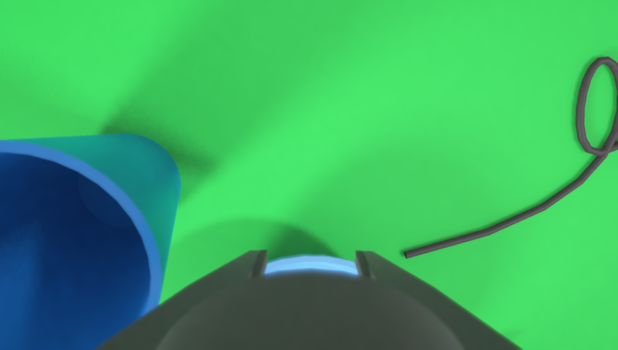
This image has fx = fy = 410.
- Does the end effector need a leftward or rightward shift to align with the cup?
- left
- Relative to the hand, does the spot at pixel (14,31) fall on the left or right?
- left
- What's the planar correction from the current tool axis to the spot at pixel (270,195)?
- 0.9 in to the left; 0.2 in up
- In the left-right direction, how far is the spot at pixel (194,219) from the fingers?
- 2.5 in to the left
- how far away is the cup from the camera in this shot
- 7.5 in
